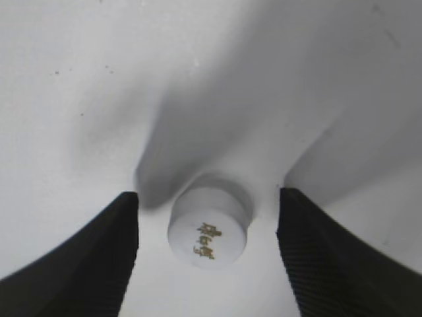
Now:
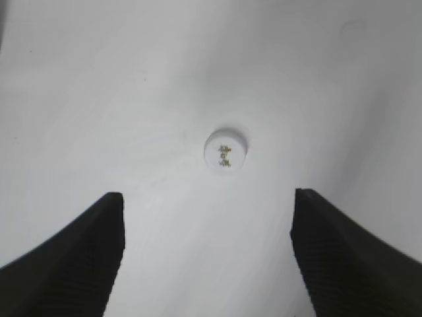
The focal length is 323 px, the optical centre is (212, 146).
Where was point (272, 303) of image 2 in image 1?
out of view
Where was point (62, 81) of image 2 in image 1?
out of view
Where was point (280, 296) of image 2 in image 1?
out of view
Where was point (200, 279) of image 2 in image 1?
out of view
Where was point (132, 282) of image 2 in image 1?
out of view
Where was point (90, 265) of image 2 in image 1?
on the gripper
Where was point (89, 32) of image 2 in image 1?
out of view
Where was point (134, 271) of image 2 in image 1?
out of view
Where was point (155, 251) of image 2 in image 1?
out of view
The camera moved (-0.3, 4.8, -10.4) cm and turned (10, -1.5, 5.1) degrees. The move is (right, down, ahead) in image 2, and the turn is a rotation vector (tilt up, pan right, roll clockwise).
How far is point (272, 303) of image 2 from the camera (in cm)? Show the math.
In image 1: out of view, so can't triangulate
Depth ≈ 27.7 cm
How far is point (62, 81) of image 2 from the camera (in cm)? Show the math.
In image 1: out of view, so can't triangulate
Depth ≈ 22.7 cm
